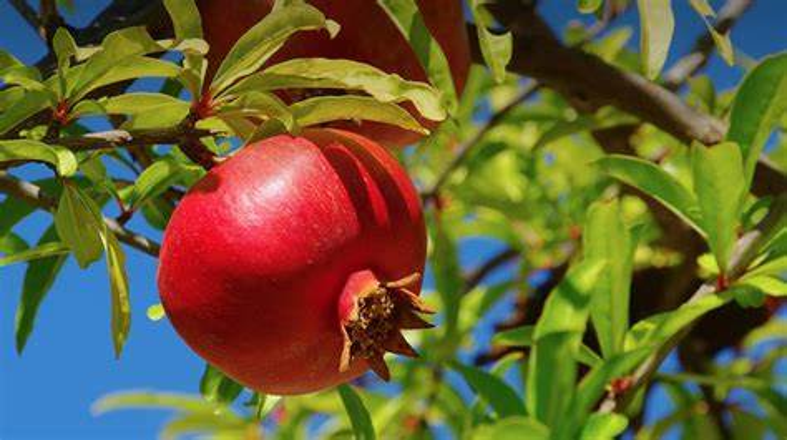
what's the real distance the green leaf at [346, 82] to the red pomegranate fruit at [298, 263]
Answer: 6.5cm
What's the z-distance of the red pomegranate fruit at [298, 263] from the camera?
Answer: 58.6cm
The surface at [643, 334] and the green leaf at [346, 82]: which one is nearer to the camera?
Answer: the green leaf at [346, 82]
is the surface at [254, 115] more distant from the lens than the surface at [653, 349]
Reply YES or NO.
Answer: NO
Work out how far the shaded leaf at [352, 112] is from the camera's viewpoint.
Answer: 62.1cm
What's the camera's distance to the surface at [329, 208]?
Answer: 59.3cm
